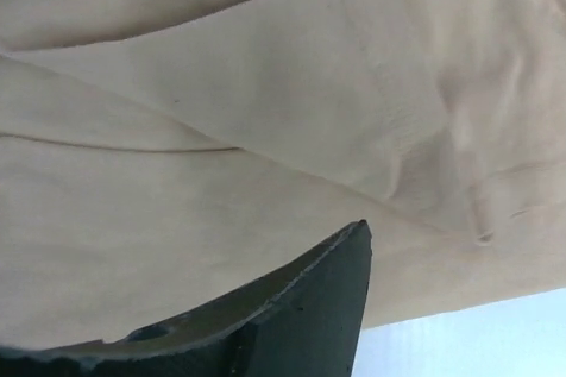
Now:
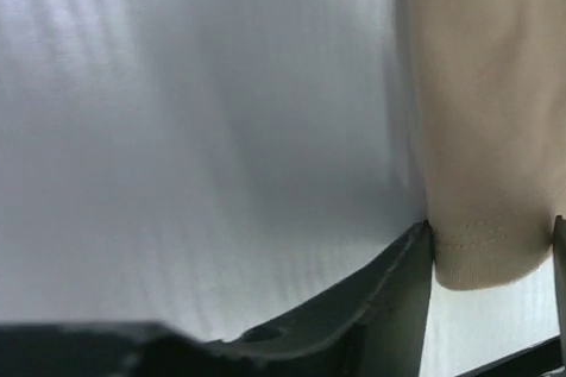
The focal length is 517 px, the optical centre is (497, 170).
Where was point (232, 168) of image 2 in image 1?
[450, 237]
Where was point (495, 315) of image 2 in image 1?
out of view
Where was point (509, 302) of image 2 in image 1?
out of view
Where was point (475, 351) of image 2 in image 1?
out of view
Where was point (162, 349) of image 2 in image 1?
on the gripper
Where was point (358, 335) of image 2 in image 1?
on the gripper
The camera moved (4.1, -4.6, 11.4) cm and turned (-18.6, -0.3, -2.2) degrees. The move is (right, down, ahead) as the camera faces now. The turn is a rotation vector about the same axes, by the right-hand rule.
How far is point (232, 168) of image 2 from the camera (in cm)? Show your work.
Match in image 1: (450, 237)
Lens distortion: small
Without the rotation = (450, 237) rotated by (18.6, 0.3, 2.2) degrees = (453, 66)
Shift in x = 453 - 232 = 221 px
Pixels from centre = 453 - 497 = -44 px
Depth = (focal length * move right - pixels from centre * move ahead) / shift = (517 * 4.1 - (-44) * 11.4) / 221 = (2119.7 - (-501.6)) / 221 = 2621.3 / 221 = 11.9 cm
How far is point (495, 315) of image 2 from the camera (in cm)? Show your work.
Match in image 1: out of view, so can't triangulate
Depth by eye ≈ 18.5 cm
